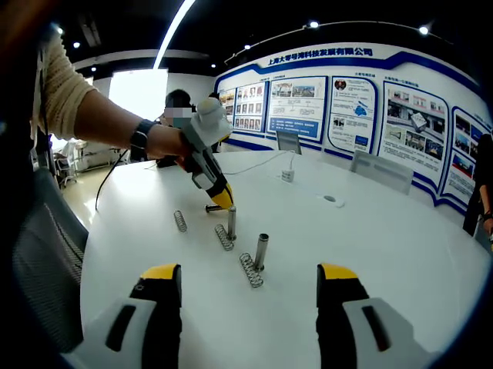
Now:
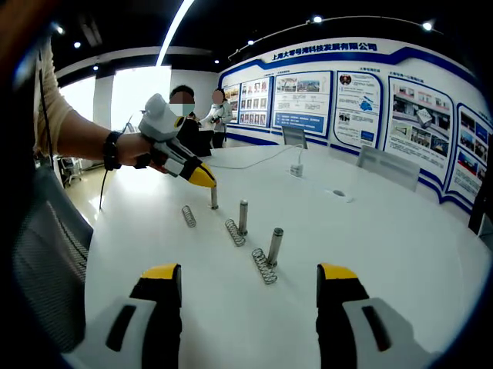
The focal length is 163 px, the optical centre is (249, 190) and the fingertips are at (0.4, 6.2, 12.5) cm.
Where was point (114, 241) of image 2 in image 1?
[110, 244]
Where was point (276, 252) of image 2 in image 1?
[262, 256]
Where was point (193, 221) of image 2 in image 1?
[184, 226]
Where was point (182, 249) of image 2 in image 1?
[175, 253]
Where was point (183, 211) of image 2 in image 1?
[175, 216]
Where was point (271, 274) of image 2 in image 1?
[257, 278]
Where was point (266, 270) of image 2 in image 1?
[253, 273]
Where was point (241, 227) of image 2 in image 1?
[230, 232]
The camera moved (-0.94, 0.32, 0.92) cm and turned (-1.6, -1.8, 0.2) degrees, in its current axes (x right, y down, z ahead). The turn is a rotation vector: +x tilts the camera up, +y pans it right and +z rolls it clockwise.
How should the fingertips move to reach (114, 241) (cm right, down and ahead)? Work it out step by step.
In image 1: (110, 244)
Lens distortion: too large to triangulate
Depth by eye ≈ 18.8 cm
Right of the camera ≈ -22.2 cm
Down from the camera ≈ 8.5 cm
Offset = (right, down, depth) - fingertips = (-22.2, 8.5, 18.8) - (0.4, 6.2, 12.5) = (-22.6, 2.3, 6.3) cm
Would the fingertips close on that exact spot? no
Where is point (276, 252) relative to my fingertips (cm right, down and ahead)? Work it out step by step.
In image 1: (262, 256)
Lens distortion: small
Corrected for the turn = (262, 256) rotated by (1.6, 1.8, -0.2) degrees = (267, 251)
Parallax in x = 267 - 276 = -9 px, too small to triangulate
Depth by eye ≈ 18.4 cm
Right of the camera ≈ 3.2 cm
Down from the camera ≈ 7.5 cm
Offset = (right, down, depth) - fingertips = (3.2, 7.5, 18.4) - (0.4, 6.2, 12.5) = (2.8, 1.3, 5.9) cm
Would the fingertips close on that exact spot? no
